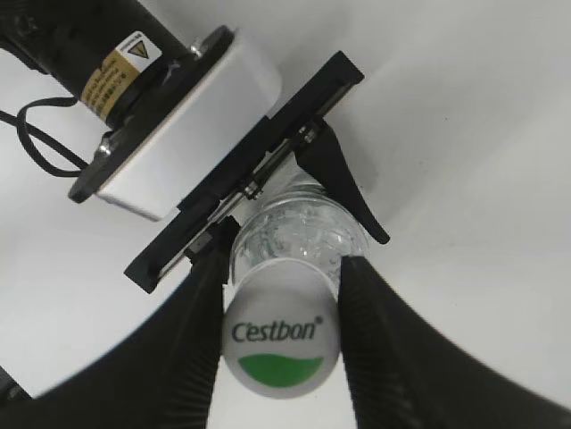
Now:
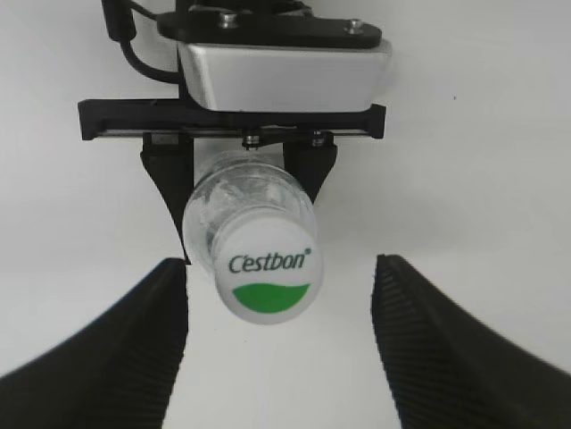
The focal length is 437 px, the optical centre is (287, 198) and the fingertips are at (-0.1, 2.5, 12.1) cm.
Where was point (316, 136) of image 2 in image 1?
[303, 133]
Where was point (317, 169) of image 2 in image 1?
[330, 159]
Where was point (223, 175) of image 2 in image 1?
[239, 245]
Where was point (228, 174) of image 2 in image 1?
[242, 241]
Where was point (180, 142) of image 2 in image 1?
[213, 234]
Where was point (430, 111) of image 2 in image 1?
out of view
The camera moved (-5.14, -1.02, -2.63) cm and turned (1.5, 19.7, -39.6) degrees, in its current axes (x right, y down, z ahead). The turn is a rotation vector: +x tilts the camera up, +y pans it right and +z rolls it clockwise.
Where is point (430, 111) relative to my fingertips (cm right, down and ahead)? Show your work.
Same point in image 1: out of view, so can't triangulate
Depth by eye ≈ 33.8 cm
Right of the camera = (x - centre x) * depth / focal length = (430 - 287) * 33.8 / 437 = 11.1 cm
Down from the camera = (y - centre y) * depth / focal length = (111 - 198) * 33.8 / 437 = -6.7 cm
Offset = (right, down, depth) - fingertips = (11.1, -6.7, 33.8) - (-0.1, 2.5, 12.1) = (11.2, -9.2, 21.7) cm
Between the fingers? no
